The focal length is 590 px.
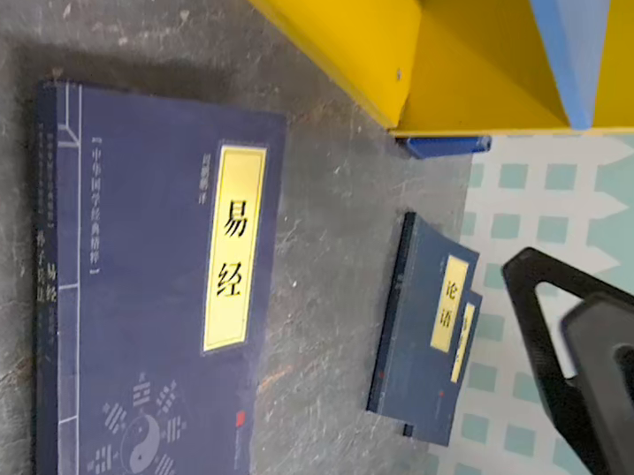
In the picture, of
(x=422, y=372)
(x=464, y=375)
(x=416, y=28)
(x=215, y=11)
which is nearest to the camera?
(x=215, y=11)

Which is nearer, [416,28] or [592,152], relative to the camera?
[416,28]

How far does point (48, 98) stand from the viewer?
0.649 feet

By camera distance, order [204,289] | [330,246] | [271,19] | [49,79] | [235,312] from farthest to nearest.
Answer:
[330,246]
[271,19]
[235,312]
[204,289]
[49,79]

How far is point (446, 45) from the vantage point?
21.50 inches

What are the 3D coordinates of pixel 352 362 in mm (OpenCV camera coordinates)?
(25, 102, 533)

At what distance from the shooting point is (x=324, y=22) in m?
0.407

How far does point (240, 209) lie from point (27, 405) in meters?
0.130

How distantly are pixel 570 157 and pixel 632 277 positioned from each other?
0.481 ft

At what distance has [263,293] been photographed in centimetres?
31.2

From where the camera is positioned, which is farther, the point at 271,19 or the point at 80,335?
the point at 271,19

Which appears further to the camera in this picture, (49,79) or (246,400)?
(246,400)

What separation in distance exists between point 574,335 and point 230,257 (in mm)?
139

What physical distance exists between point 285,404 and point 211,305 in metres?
0.173

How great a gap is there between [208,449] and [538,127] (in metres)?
0.346

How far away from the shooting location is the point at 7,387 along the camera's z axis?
8.34 inches

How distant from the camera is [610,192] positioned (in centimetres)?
79.9

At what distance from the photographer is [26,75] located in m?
0.211

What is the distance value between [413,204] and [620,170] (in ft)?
0.947

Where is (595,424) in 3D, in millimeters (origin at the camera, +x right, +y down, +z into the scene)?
(87, 59, 227)

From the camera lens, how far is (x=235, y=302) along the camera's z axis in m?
0.295

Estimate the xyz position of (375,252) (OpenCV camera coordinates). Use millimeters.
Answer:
(44, 14, 556)

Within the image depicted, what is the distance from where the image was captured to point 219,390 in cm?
29.4
